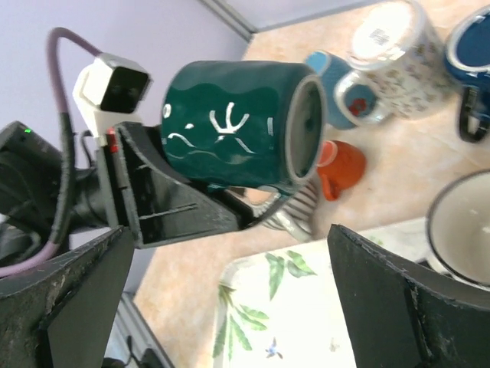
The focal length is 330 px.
Which way would a fan aimed from the dark green ceramic mug at (244, 107) at the orange mug at (341, 162) push the air, left or right as seen by the camera?
Answer: right
A gripper sweeps horizontally across the image from the left edge to the right edge. Which does it pass first, the orange mug at (341, 162) or the dark green ceramic mug at (244, 107)?
Answer: the dark green ceramic mug
Were both items moved onto the same ray from the camera without changing their distances, which would be the occluded one, the dark green ceramic mug at (244, 107) or the orange mug at (341, 162)?
Answer: the orange mug
